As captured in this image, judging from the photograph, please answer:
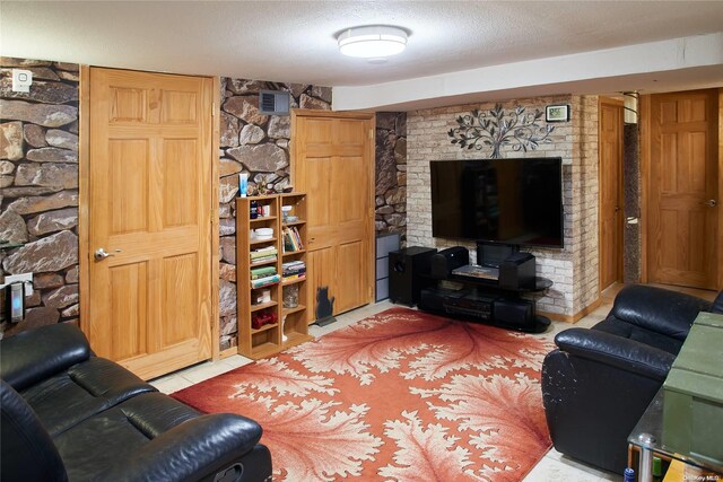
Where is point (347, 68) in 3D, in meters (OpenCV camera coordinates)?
(-0.10, -1.26, 3.88)

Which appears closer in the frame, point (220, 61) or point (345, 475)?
point (345, 475)

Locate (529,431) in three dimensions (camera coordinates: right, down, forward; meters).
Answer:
(0.94, 1.07, 2.99)

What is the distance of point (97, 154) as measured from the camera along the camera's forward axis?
135 inches

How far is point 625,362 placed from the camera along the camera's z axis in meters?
2.30

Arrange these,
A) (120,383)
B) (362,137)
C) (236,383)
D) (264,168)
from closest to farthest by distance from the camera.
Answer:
1. (120,383)
2. (236,383)
3. (264,168)
4. (362,137)

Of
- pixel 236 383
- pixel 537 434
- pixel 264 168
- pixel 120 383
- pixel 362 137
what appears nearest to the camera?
pixel 120 383

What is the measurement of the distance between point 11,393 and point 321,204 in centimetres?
376

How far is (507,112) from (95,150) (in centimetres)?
355

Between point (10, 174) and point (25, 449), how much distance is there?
88.8 inches

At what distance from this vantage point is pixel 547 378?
2590 millimetres

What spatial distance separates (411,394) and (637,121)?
4.57 metres

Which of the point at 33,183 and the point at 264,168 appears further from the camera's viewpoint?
the point at 264,168

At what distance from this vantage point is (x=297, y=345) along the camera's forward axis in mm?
4465

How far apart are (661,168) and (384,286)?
348cm

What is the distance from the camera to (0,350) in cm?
243

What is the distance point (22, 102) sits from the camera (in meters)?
3.10

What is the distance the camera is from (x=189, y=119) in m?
3.88

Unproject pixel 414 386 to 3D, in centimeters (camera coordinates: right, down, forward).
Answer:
(36, 99, 362)

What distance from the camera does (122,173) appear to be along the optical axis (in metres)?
3.57

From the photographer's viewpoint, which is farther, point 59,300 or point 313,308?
point 313,308

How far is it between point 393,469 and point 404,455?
0.14 meters

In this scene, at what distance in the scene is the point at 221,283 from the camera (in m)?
4.20
